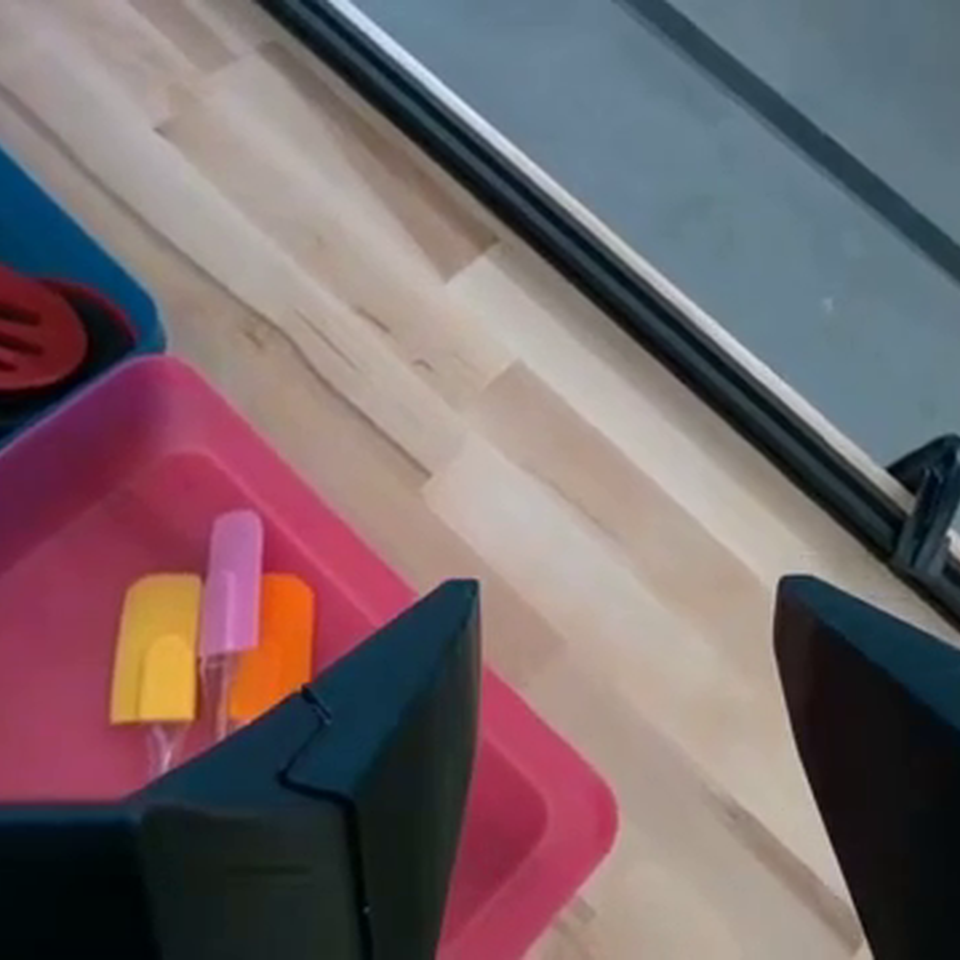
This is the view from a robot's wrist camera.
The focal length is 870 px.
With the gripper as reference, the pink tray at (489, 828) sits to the left.
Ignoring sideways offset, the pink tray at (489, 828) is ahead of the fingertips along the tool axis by 187 mm.
